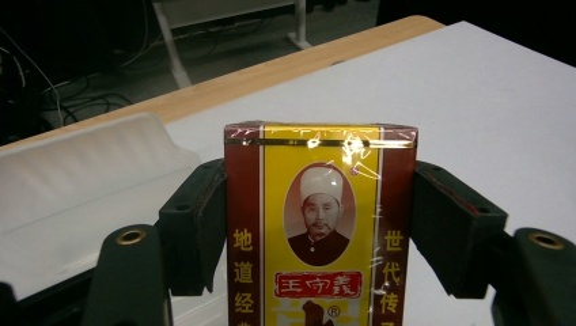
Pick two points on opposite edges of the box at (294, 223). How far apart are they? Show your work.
Actual size ~ 5.4 cm
Endpoints: (228, 223), (408, 223)
Size in the image = 408 - 228 = 180 px
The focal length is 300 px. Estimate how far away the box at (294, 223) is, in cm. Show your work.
Depth = focal length * actual size / size in the image = 300 * 5.4 / 180 = 9.0 cm
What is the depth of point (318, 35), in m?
1.787
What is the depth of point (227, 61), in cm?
158.6
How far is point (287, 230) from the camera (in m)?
0.089
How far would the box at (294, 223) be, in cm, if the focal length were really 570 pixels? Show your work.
Depth = focal length * actual size / size in the image = 570 * 5.4 / 180 = 17.1 cm
